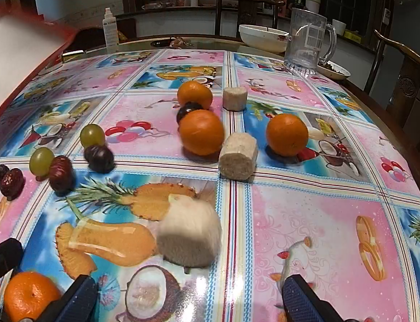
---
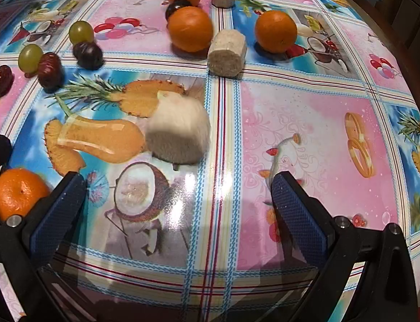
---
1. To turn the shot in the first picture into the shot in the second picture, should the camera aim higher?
no
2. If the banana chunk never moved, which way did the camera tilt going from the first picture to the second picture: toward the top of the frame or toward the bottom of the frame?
toward the bottom of the frame
